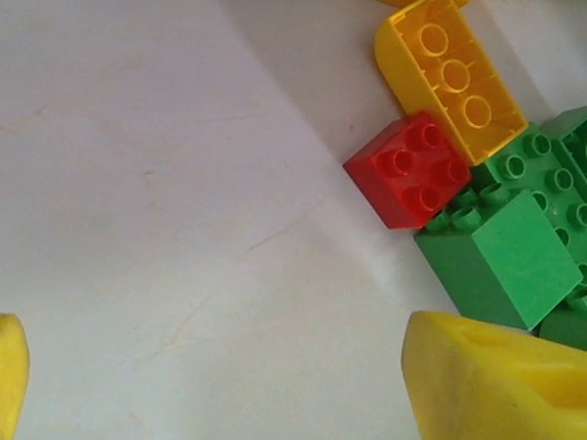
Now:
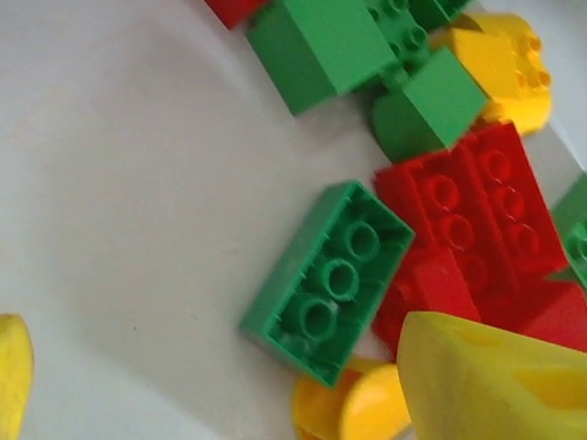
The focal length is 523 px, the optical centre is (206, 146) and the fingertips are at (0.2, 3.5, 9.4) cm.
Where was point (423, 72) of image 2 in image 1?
out of view
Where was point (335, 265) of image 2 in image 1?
out of view
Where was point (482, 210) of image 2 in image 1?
out of view
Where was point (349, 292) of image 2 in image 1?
out of view
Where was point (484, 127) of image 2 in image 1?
out of view
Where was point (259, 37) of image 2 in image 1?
[430, 245]
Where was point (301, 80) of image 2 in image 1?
[478, 293]
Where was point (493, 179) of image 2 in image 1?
out of view
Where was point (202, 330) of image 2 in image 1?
out of view
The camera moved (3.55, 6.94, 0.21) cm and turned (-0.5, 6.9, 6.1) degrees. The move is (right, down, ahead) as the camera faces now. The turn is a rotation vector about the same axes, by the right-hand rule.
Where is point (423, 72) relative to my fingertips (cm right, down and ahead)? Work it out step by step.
In image 1: out of view, so can't triangulate
Depth by eye: about 19.6 cm
Right of the camera = (x - centre x) * depth / focal length = (423 - 206) * 19.6 / 523 = 8.1 cm
Down from the camera = (y - centre y) * depth / focal length = (72 - 146) * 19.6 / 523 = -2.8 cm
Offset = (right, down, depth) - fingertips = (8.1, -2.8, 19.6) - (0.2, 3.5, 9.4) = (7.9, -6.3, 10.2) cm
If I closed now, would that point be between the fingertips? no
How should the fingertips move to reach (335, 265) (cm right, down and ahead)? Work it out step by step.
In image 1: out of view, so can't triangulate
Depth by eye: about 17.8 cm
Right of the camera = (x - centre x) * depth / focal length = (335 - 206) * 17.8 / 523 = 4.4 cm
Down from the camera = (y - centre y) * depth / focal length = (265 - 146) * 17.8 / 523 = 4.1 cm
Offset = (right, down, depth) - fingertips = (4.4, 4.1, 17.8) - (0.2, 3.5, 9.4) = (4.2, 0.6, 8.4) cm
If I closed now, would that point be between the fingertips? no
